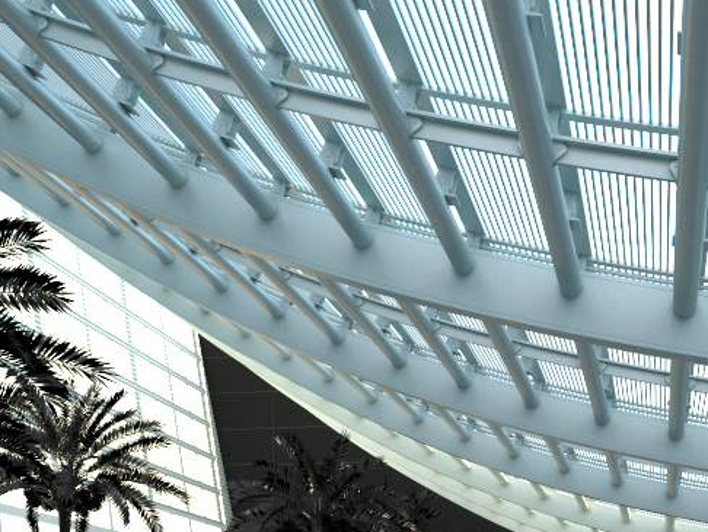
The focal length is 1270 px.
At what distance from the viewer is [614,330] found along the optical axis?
1107 cm

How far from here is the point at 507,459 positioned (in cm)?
2311

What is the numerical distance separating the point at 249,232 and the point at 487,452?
12.2 m

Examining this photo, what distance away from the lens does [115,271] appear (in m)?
26.1

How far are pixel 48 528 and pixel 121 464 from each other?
372 cm

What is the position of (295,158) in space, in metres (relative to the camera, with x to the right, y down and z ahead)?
(-0.44, -0.75, 9.86)

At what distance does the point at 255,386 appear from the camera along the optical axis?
4471 centimetres

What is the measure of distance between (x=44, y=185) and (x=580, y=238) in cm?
1022

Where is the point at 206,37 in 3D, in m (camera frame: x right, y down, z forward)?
(-0.88, -1.30, 8.12)

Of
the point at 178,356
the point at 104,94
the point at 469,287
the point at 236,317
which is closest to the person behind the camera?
the point at 104,94

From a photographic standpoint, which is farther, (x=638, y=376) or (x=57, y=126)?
(x=638, y=376)

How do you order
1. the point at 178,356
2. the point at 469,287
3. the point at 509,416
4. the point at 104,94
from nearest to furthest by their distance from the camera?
the point at 104,94, the point at 469,287, the point at 509,416, the point at 178,356

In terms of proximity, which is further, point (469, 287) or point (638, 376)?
point (638, 376)

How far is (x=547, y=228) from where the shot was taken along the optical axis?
31.5 ft

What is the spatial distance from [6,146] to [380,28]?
5930mm

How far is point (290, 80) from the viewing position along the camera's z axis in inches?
378

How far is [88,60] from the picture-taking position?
1114cm

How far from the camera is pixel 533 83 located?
24.4ft

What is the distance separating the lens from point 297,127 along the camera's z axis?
9555 mm

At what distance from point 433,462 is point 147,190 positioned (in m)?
18.2

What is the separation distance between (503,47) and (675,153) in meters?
1.81

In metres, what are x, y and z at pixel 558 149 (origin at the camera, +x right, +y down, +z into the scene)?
(1.28, -0.69, 8.51)

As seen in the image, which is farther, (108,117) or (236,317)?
(236,317)
